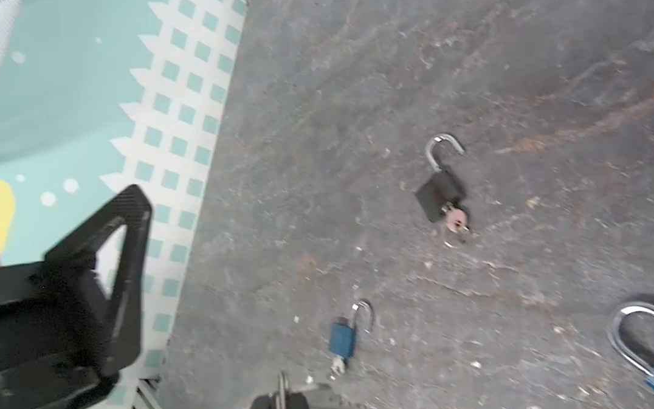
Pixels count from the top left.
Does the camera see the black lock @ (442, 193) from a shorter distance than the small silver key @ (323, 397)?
Yes.
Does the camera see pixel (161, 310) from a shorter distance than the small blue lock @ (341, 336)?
No.
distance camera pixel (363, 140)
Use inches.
~17.0 in.
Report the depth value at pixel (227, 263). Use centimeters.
~57.7 cm.
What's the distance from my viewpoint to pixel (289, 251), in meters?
~0.480 m.
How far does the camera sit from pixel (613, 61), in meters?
~0.284 m.
